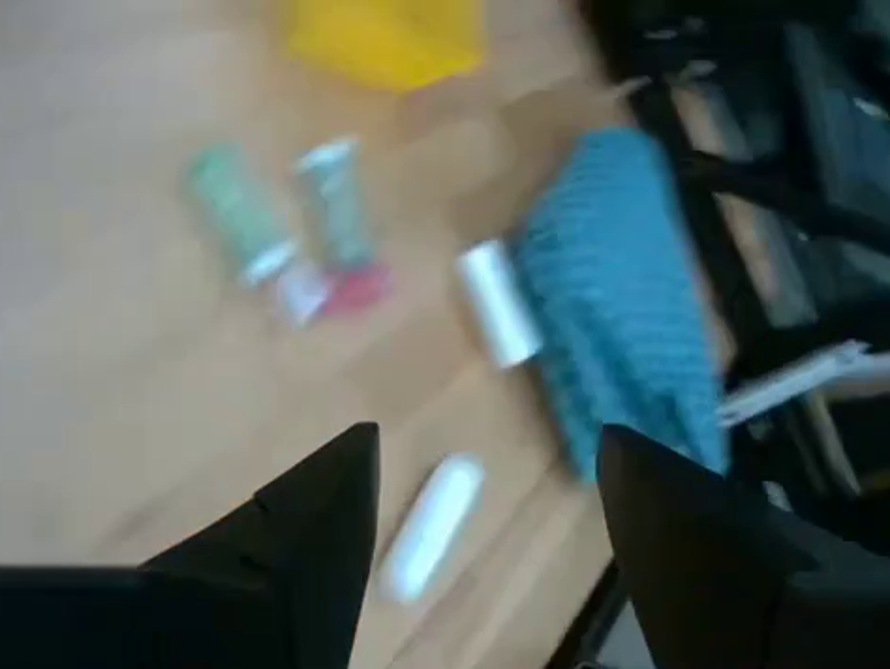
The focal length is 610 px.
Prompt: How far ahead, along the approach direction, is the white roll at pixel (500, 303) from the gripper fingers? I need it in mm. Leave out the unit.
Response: 292

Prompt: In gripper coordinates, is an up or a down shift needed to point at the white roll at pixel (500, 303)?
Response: down

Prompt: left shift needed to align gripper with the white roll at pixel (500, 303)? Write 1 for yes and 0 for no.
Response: 0

